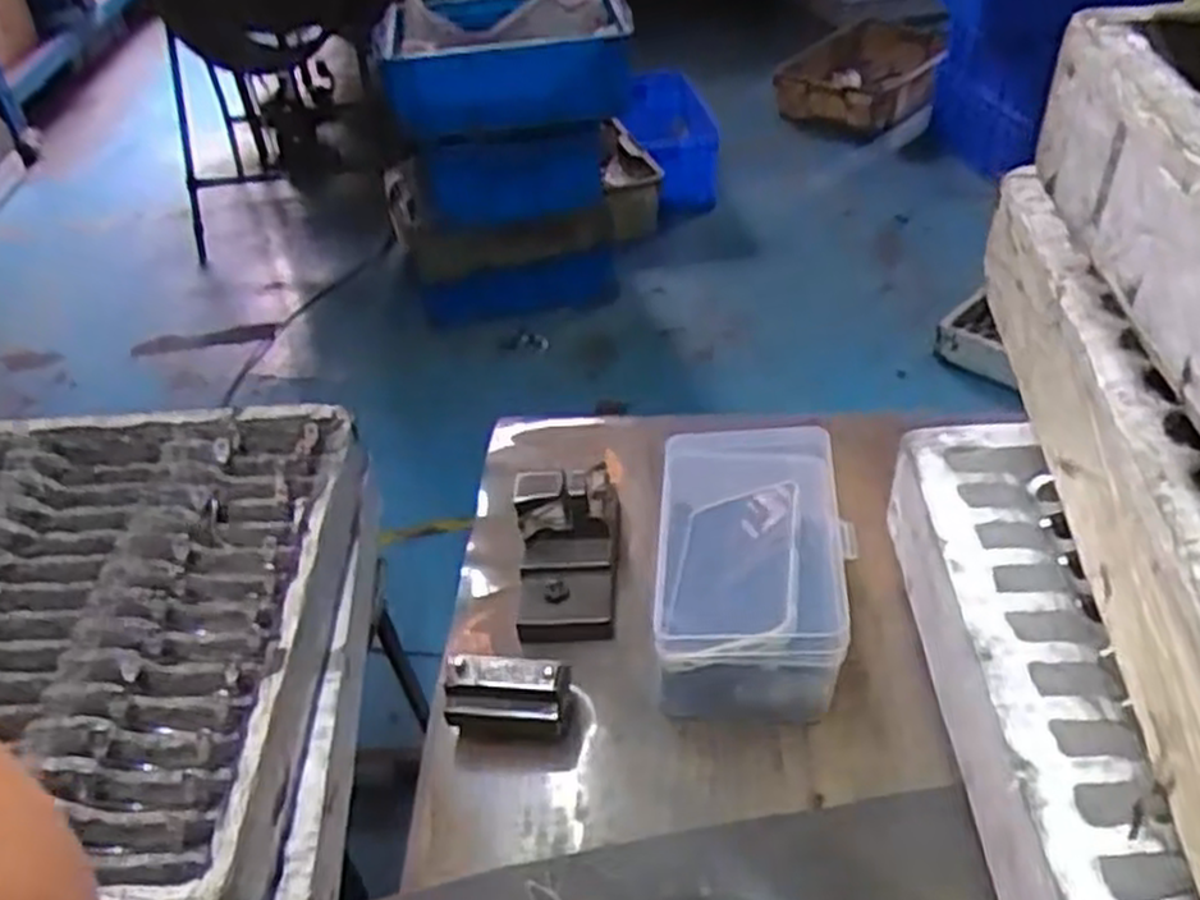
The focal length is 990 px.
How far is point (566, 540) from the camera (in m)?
0.627
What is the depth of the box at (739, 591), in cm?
63.4
